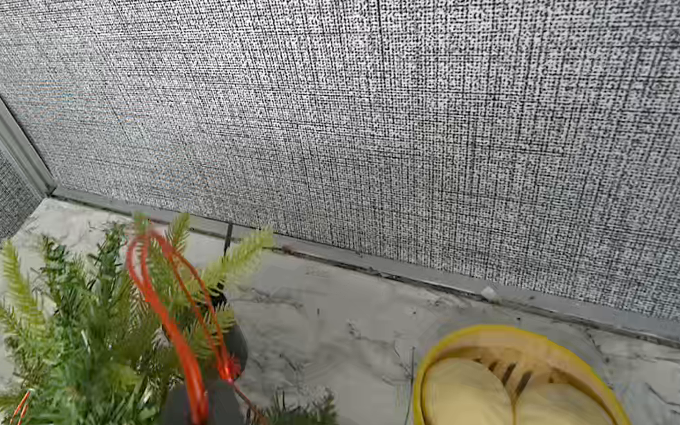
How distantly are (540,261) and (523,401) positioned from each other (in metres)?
0.138

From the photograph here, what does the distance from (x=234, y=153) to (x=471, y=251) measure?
0.301 m

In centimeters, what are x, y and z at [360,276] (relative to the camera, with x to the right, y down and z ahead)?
(1.8, 7.7, 67.1)

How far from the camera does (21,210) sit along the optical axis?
83.6cm

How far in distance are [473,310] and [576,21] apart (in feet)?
1.094

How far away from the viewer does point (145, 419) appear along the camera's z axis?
22.2cm

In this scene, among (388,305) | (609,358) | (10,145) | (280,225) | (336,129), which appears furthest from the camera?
(10,145)

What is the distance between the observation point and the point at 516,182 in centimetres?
50.2

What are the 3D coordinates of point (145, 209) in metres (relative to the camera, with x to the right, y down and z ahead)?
(-0.342, -0.002, 0.772)

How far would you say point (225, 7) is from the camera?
0.454 metres

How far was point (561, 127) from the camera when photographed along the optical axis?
0.447 meters

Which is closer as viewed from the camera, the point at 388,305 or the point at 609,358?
the point at 609,358

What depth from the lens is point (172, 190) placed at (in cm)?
72.6

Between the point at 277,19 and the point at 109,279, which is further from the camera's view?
the point at 277,19

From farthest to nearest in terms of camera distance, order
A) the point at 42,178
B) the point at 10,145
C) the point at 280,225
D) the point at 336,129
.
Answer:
the point at 42,178 > the point at 10,145 > the point at 280,225 > the point at 336,129

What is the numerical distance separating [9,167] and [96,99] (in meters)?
0.343

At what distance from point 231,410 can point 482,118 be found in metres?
0.417

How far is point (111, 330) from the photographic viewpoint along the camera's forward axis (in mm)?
229

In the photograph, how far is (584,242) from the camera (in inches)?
21.24

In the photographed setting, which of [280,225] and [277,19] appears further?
[280,225]

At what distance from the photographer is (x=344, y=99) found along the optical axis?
0.496 meters

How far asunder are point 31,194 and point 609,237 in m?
0.935

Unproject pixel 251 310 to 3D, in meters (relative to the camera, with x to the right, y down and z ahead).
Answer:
(-0.125, 0.125, 0.652)
